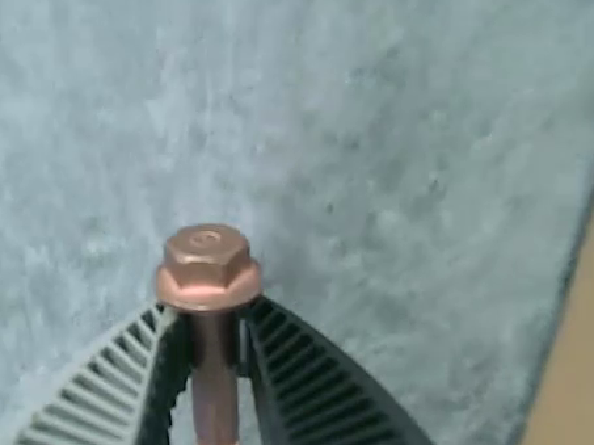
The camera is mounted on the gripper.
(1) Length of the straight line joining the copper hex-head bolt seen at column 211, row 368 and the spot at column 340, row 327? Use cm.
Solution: 4.6 centimetres
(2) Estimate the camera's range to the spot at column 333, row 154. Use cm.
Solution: 16.0 centimetres
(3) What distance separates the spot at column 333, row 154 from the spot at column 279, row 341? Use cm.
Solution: 6.9 centimetres
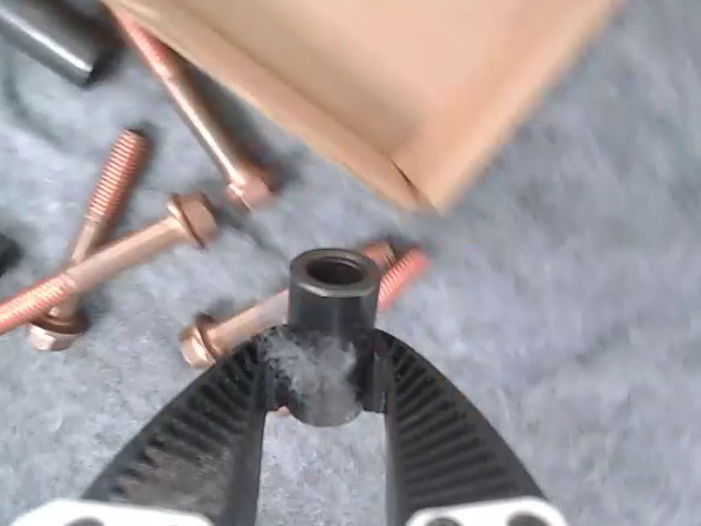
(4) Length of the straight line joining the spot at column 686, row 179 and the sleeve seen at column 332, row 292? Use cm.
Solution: 12.7 centimetres
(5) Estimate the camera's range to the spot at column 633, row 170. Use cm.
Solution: 16.5 centimetres
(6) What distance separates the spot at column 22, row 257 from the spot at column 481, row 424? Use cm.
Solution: 15.4 centimetres
